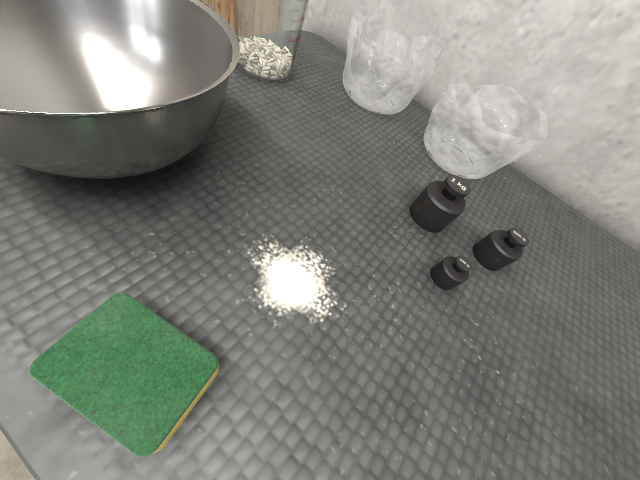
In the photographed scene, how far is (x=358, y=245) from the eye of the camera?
0.32 m

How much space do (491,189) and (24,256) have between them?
623 millimetres

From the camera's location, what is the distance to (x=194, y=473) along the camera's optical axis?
178 mm

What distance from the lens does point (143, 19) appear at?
1.005 ft

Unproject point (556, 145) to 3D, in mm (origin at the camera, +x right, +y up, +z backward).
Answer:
(445, 178, -497)

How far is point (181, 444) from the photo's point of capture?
18.4 centimetres

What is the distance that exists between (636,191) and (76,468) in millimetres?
805

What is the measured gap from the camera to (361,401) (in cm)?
23.1

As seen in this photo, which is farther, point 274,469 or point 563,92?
point 563,92

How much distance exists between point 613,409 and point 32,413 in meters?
0.54

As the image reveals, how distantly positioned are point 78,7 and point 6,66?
0.318 ft

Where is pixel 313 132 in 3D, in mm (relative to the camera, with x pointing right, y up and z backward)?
(-10, 172, -423)

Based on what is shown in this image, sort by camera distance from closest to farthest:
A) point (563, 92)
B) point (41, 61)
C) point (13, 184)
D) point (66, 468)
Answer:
point (66, 468), point (13, 184), point (41, 61), point (563, 92)

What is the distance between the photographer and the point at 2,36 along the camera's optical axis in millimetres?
259

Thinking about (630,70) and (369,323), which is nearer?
(369,323)

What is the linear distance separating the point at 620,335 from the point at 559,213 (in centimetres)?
22.9

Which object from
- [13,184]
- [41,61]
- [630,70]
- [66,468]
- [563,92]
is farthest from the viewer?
[563,92]

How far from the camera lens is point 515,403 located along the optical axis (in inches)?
10.60

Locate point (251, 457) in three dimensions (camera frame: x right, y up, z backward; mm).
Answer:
(-50, -157, -191)

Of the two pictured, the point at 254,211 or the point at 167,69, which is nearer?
the point at 254,211

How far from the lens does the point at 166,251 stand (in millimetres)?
254

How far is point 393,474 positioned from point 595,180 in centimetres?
61.1

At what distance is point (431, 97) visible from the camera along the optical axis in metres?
0.58
